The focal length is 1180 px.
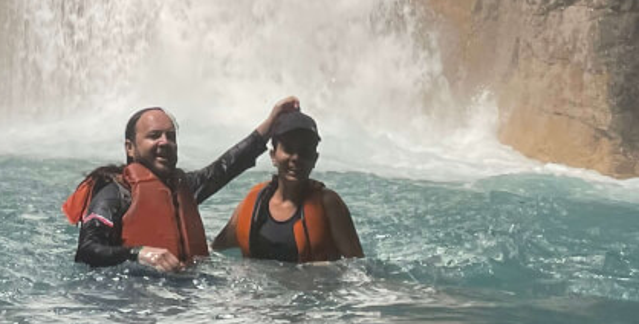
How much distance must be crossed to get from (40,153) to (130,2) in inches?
165

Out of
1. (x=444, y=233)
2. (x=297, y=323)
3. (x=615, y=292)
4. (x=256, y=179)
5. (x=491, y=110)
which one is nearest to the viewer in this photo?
(x=297, y=323)

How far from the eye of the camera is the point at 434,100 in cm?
1474

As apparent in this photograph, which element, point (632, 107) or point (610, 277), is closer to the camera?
point (610, 277)

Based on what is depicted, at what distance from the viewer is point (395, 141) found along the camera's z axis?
13639mm

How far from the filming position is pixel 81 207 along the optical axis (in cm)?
544

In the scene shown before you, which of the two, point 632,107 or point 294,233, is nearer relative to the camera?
point 294,233

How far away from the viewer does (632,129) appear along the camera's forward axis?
11.7 m

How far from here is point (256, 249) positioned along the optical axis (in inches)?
224

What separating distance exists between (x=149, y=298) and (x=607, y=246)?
335cm

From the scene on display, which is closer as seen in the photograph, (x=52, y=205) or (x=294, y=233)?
(x=294, y=233)

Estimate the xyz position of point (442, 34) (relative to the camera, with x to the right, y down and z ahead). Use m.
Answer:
(1.51, -1.58, 14.69)

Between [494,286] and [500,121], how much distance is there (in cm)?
789

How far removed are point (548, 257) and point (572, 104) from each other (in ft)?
18.5

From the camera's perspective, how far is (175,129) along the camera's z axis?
5480mm

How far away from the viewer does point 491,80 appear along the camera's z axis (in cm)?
1430

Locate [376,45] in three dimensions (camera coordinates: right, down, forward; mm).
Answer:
(718, -1472, 14916)

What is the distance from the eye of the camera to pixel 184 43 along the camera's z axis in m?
15.2

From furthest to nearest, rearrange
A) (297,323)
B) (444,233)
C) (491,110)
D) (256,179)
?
(491,110) → (256,179) → (444,233) → (297,323)

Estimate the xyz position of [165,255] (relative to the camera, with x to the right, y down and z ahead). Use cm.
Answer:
(-66, 41, 510)

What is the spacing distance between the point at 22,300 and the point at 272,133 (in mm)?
1371

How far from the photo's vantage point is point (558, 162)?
1229 centimetres

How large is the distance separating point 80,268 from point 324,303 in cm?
130
